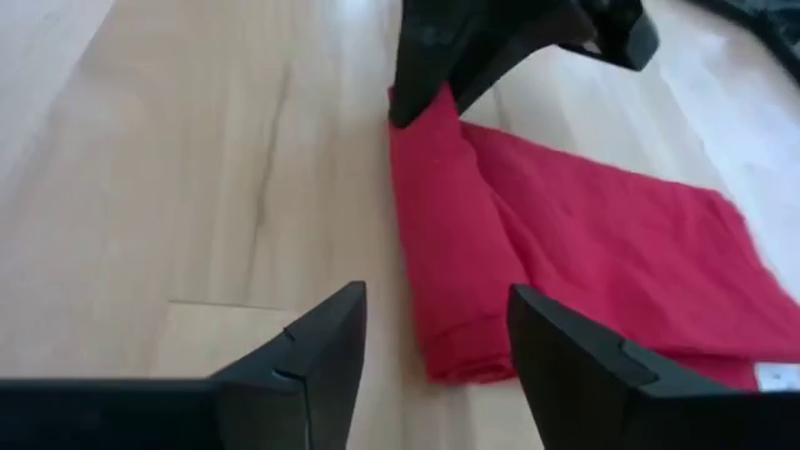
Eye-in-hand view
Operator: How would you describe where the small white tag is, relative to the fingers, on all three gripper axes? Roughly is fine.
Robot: 178 millimetres to the right, 86 millimetres down and 67 millimetres forward
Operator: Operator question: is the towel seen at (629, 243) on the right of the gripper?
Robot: yes
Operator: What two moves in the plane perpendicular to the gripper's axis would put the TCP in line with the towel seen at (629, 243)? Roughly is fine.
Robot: 106 millimetres to the right and 25 millimetres down
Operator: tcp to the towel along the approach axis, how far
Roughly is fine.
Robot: 95 millimetres
